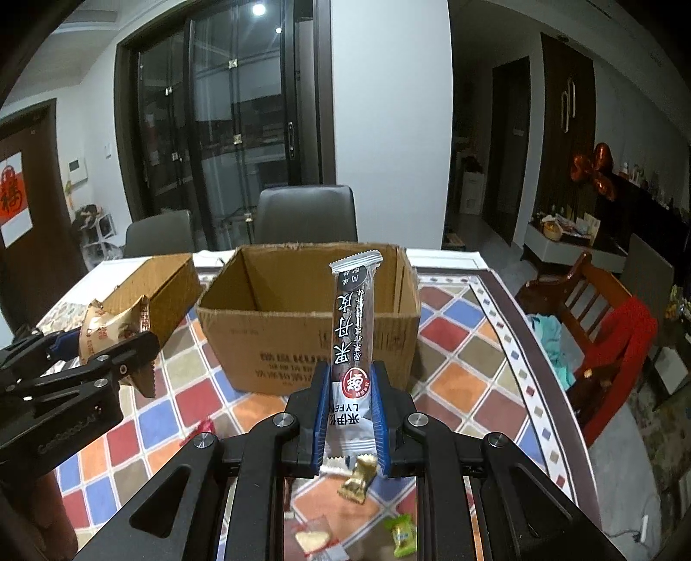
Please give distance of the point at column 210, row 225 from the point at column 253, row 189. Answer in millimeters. around 428 mm
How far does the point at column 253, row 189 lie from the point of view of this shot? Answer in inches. around 57.4 in
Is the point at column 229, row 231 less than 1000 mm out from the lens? no
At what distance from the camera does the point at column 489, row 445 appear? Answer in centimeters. around 6.4 cm
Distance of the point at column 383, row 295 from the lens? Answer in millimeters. around 394 mm
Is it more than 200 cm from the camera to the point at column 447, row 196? no
